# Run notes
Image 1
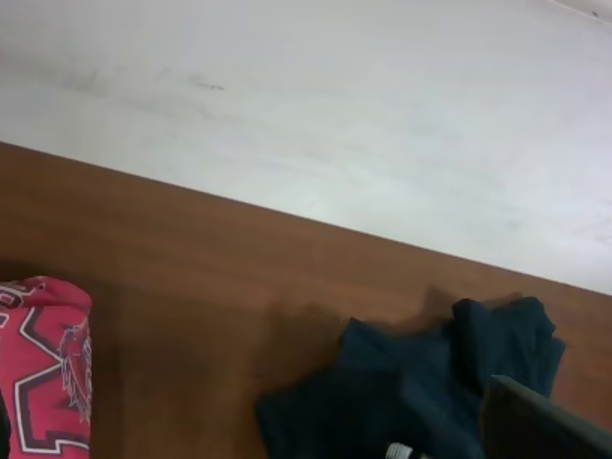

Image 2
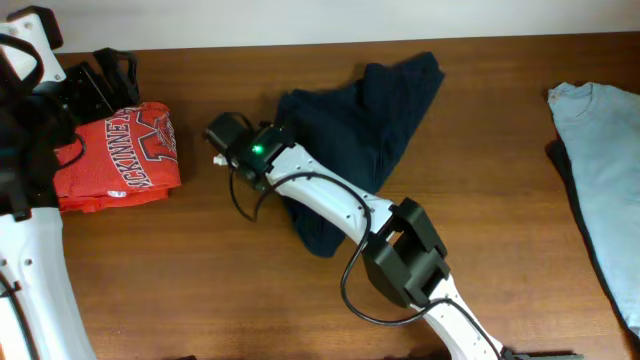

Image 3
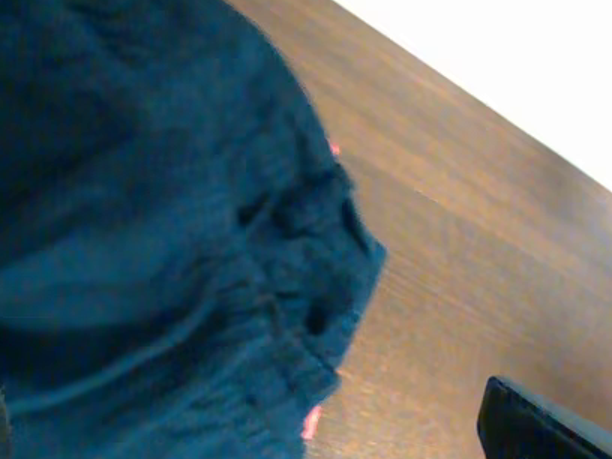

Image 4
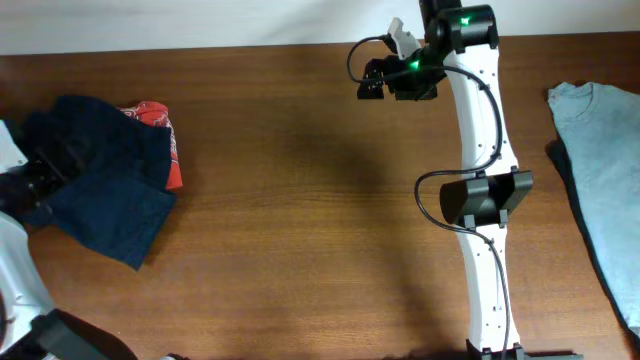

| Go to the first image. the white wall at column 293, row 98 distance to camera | 509 mm |
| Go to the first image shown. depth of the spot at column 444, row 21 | 444 mm |
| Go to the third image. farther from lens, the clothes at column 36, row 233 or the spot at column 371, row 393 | The spot at column 371, row 393 |
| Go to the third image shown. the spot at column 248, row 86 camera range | 223 mm |
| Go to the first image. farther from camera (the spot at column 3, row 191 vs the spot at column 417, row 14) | The spot at column 3, row 191 |
